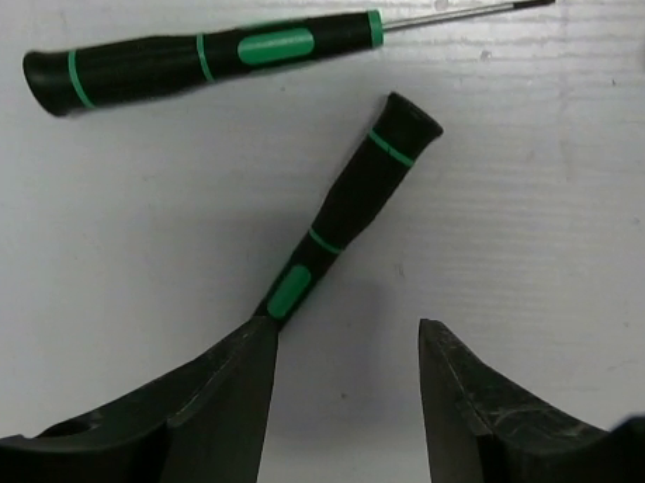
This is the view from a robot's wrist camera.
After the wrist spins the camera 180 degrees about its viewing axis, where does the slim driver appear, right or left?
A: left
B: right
B
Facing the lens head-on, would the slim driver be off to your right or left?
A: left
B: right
B
